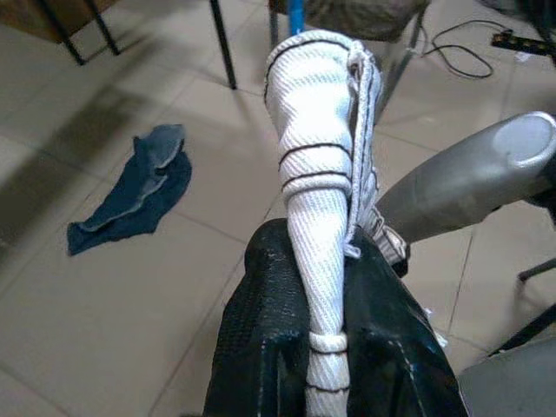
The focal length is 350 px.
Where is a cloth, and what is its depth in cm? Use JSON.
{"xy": [153, 182], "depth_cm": 104.7}
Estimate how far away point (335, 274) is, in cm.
6.5
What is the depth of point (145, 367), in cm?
83.9
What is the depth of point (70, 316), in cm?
89.0
